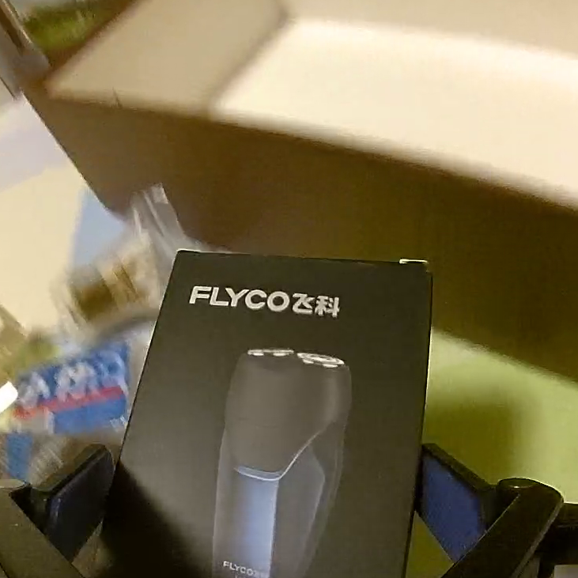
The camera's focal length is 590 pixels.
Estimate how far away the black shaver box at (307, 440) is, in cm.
13.8
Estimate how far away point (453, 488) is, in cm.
11.1
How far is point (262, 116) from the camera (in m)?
0.418
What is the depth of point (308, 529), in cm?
12.0
